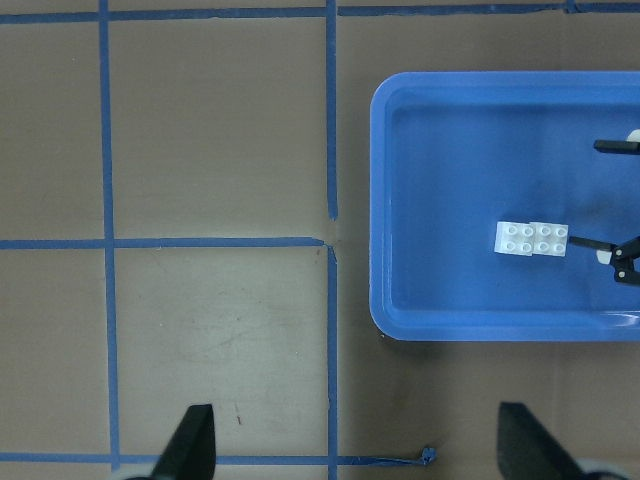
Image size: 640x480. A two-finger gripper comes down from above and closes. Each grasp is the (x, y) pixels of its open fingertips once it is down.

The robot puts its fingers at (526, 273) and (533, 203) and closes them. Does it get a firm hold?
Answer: Yes

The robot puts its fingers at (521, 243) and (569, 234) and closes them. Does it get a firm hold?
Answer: No

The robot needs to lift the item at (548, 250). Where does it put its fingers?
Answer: [[525, 263], [528, 212]]

